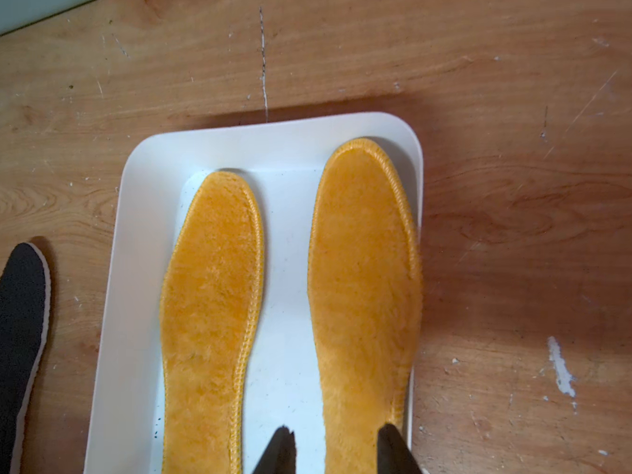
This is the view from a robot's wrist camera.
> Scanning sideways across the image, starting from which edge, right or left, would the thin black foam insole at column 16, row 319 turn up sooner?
Left
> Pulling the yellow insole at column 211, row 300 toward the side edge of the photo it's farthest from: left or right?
Right
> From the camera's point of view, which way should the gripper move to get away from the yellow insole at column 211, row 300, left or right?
Right
